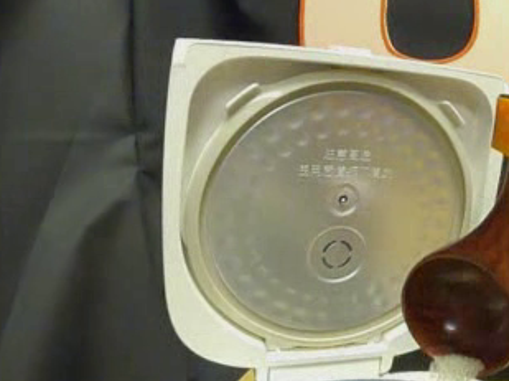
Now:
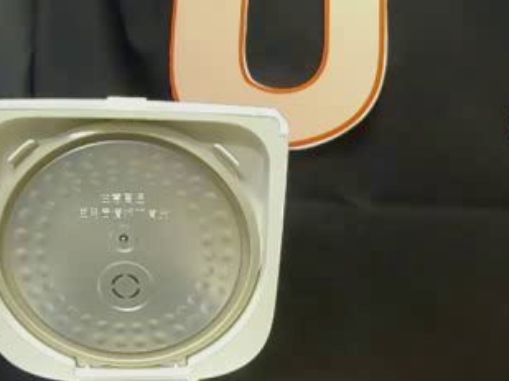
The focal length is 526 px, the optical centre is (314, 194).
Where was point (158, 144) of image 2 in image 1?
[388, 96]
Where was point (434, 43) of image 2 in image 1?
out of view
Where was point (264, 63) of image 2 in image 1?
[407, 34]
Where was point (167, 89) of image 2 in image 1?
hidden
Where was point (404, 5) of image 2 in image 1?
out of view
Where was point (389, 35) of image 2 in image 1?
out of view
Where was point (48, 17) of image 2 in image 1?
out of view
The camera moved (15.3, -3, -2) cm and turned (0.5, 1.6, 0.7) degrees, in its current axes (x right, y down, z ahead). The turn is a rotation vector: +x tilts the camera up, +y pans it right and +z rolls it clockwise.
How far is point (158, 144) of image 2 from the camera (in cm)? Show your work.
Same point in image 1: (388, 96)
Lens distortion: too large to triangulate
Depth ≈ 36.3 cm
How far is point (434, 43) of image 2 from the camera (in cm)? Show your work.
Same point in image 1: out of view, so can't triangulate
Depth ≈ 54.0 cm
